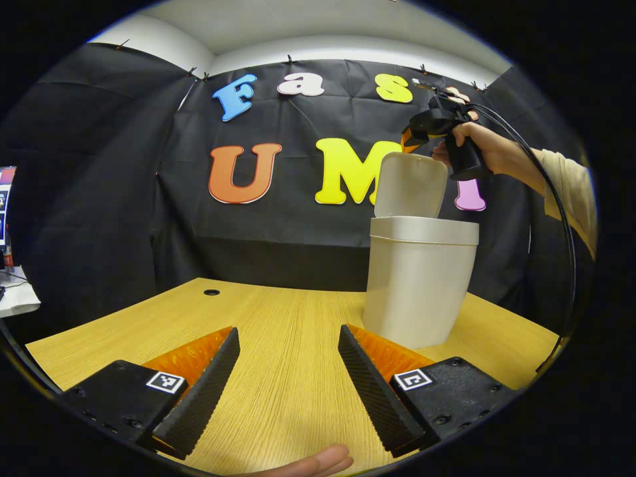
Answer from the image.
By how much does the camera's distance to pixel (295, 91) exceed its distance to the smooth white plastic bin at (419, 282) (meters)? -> 0.427 m
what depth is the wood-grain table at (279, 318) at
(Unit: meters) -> 0.453 m
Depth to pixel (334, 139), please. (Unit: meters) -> 0.742 m
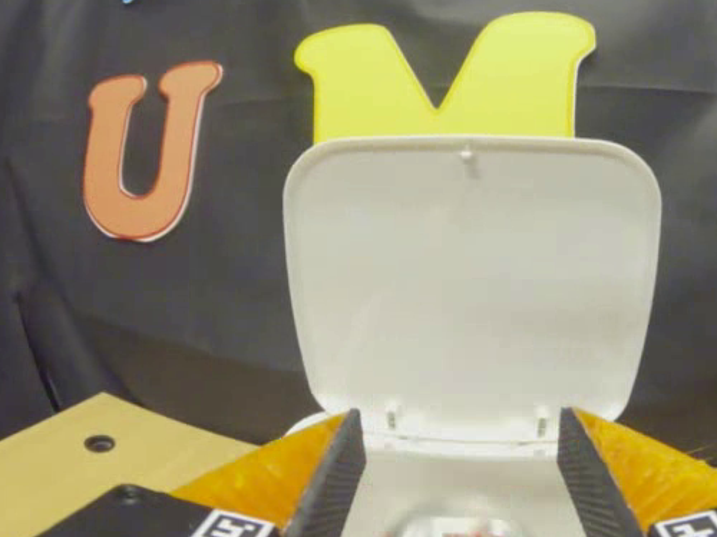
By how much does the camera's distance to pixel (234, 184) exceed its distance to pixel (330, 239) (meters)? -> 0.347 m
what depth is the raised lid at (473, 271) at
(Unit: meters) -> 0.225 m
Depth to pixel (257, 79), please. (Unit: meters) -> 0.556 m
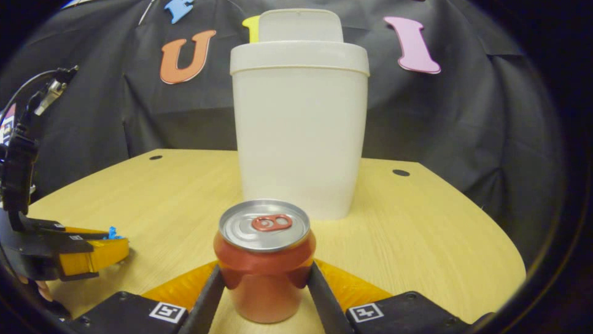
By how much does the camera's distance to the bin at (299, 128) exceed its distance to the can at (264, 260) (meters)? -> 0.179 m
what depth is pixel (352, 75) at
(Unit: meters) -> 0.231 m
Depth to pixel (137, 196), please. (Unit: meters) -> 0.326 m
